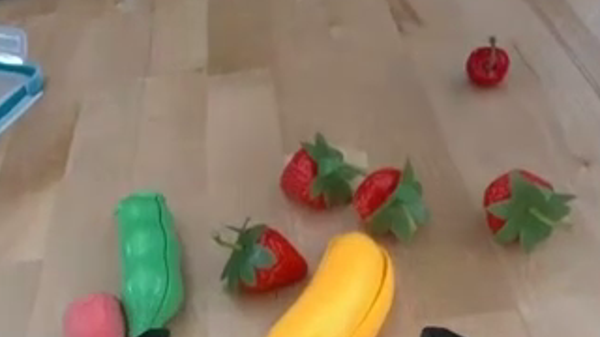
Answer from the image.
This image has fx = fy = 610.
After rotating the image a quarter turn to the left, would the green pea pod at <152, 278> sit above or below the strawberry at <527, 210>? Below
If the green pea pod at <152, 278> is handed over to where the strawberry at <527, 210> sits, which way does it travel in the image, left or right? Right
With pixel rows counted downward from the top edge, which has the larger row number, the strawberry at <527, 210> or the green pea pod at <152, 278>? The green pea pod
